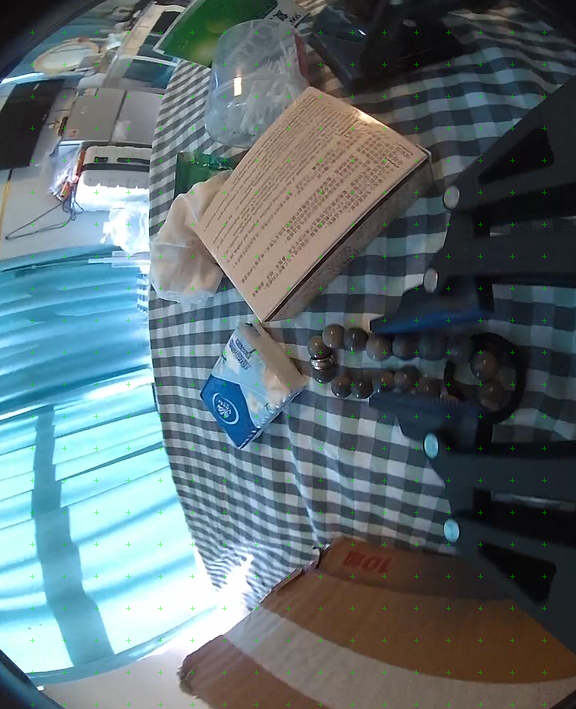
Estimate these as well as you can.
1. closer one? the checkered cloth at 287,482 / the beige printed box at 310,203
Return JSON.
{"answer": "beige printed box"}
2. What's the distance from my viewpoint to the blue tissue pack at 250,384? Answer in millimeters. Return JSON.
{"answer_mm": 168}
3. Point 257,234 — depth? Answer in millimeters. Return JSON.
{"answer_mm": 117}
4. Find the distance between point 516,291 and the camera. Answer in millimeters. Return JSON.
{"answer_mm": 82}
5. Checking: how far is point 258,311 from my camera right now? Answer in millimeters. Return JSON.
{"answer_mm": 125}
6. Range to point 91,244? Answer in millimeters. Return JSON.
{"answer_mm": 1284}
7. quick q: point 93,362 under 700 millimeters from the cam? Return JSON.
{"answer": false}
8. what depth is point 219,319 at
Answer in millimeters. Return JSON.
{"answer_mm": 203}
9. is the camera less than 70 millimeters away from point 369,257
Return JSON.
{"answer": false}
